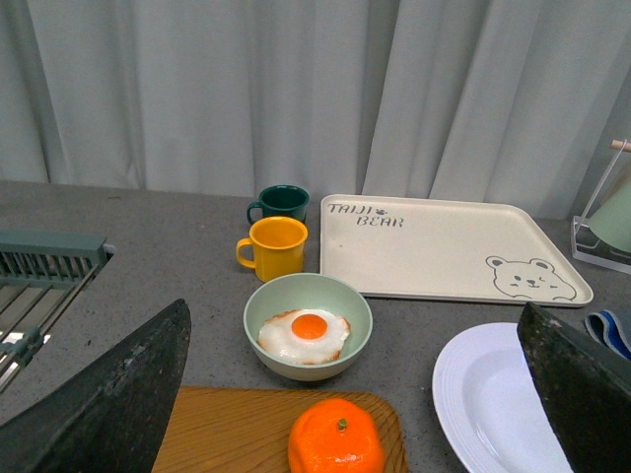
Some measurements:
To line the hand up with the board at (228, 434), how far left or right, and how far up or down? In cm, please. 9 centimetres left / 25 centimetres down
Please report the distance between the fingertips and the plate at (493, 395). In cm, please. 37 centimetres
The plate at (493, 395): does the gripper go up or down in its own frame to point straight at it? down
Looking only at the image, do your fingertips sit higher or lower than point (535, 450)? higher
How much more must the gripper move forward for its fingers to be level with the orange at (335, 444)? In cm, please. 10 centimetres
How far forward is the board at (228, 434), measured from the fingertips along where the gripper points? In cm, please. 14 centimetres
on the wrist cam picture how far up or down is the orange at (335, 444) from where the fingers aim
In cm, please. 21 centimetres down
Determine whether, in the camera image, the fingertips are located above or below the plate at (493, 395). above
